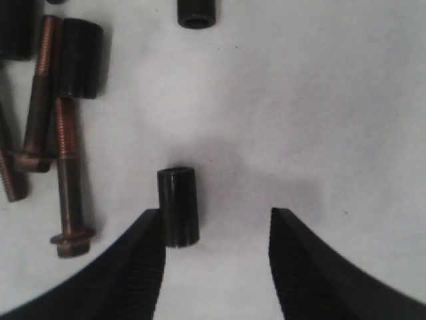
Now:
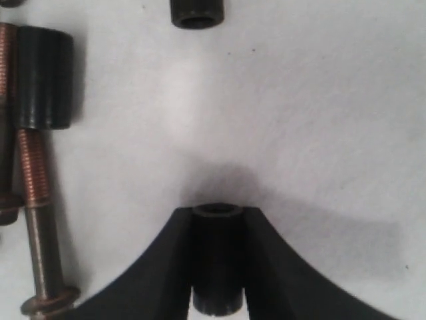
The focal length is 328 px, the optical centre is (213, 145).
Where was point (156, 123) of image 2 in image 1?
[161, 99]
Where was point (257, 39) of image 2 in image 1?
[241, 39]
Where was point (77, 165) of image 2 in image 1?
[98, 130]
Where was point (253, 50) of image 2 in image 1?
[236, 47]
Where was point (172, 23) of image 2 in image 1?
[178, 22]
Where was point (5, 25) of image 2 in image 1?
[50, 17]
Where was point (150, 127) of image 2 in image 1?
[156, 102]
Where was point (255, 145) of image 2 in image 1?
[236, 118]
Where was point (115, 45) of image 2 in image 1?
[133, 38]
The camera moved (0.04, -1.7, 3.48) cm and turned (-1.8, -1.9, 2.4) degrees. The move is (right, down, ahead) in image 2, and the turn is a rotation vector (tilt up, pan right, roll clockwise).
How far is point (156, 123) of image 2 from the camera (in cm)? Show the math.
Same point in image 1: (161, 99)
Lens distortion: small
Corrected for the turn = (161, 99) rotated by (1.8, 1.9, -2.4) degrees = (170, 91)
Parallax in y = 91 - 123 = -32 px
Pixels from centre = 91 - 145 = -54 px
Depth = (focal length × move down - pixels from centre × move ahead) / parallax = (328 × (-1.7) - (-54) × 3.48) / (-32) = (-557.6 - (-187.92)) / (-32) = -369.68 / (-32) = 11.6 cm
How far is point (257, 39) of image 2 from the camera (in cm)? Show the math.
Same point in image 1: (241, 39)
Lens distortion: small
Corrected for the turn = (241, 39) rotated by (1.8, 1.9, -2.4) degrees = (248, 26)
Parallax in y = 26 - 39 = -13 px
Pixels from centre = 26 - 145 = -119 px
Depth = (focal length × move down - pixels from centre × move ahead) / parallax = (328 × (-1.7) - (-119) × 3.48) / (-13) = (-557.6 - (-414.12)) / (-13) = -143.48 / (-13) = 11.0 cm
